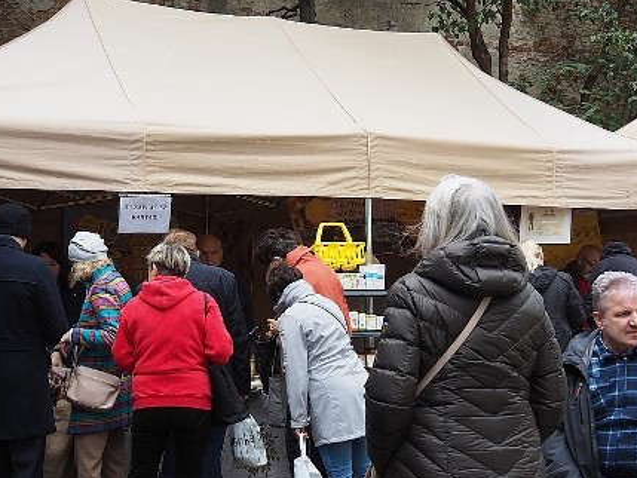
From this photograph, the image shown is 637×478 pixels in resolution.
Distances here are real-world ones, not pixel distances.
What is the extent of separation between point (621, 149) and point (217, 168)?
3.23m

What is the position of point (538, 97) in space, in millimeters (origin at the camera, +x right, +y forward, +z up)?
(2860, 14204, 1835)

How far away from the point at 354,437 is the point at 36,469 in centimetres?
159

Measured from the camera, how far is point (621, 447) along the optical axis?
4.09 meters

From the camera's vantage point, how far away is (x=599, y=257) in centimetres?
938

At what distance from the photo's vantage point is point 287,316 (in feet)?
18.0

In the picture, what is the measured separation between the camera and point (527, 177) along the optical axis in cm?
782

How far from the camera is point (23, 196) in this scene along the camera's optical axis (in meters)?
9.11

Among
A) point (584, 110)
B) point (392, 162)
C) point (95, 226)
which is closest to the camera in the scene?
point (392, 162)

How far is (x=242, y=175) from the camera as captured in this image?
6.84m

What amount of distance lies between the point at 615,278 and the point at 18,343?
2.84 meters

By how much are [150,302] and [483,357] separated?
8.97ft

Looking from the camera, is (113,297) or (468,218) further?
(113,297)

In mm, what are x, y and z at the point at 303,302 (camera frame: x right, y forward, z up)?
(-75, 5528, -324)

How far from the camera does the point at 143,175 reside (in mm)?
6488

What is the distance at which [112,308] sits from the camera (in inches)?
223

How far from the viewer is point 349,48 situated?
8905 millimetres

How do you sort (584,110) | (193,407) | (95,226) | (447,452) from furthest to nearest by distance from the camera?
(584,110), (95,226), (193,407), (447,452)

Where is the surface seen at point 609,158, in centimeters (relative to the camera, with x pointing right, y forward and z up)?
(216, 807, 60)

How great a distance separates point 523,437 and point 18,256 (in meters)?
3.24

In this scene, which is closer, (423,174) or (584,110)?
(423,174)

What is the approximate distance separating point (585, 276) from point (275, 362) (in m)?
3.65

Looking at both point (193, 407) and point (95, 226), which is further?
point (95, 226)
